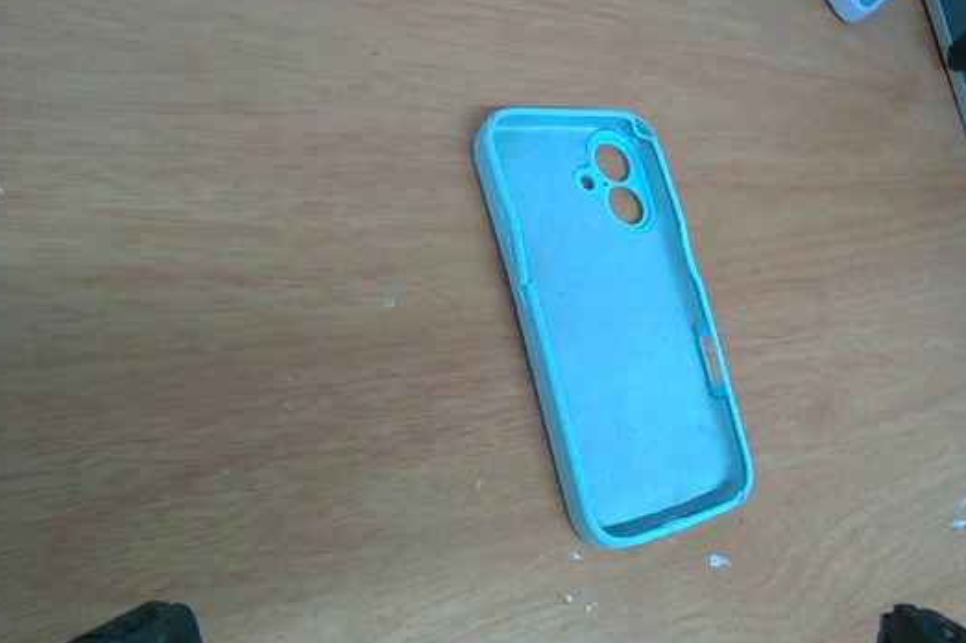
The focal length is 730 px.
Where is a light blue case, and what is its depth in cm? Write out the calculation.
Location: (610, 302)
Opposite edges: (560, 110), (671, 531)
Size in the image = √((671 - 560)² + (531 - 110)²) = 435 px
Actual size ≈ 15.2 cm
Distance = focal length · actual size / size in the image = 730 · 15.2 / 435 = 25.5 cm
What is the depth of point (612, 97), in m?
0.28
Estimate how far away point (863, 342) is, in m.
0.33
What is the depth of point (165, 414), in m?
0.18
